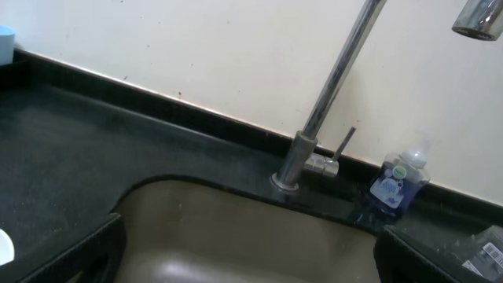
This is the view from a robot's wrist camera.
If a torch held at the camera lights two identical objects, which ends up lit more strongly, the faucet or the soap bottle at (402,177)?
Answer: the faucet
Suppose someone nudged the faucet closer to the gripper. In the camera's view, would it shift left or right?
Answer: left
If a sonar at the camera pinged, whose echo would come back first, the soap bottle at (402,177) or the faucet?
Answer: the faucet
If the screen darkens row by row starting at the bottom, which of the soap bottle at (402,177) or the faucet goes dark first?
Answer: the soap bottle
Could the gripper sweep through the whole left half of the photo and hit the faucet?
Answer: no
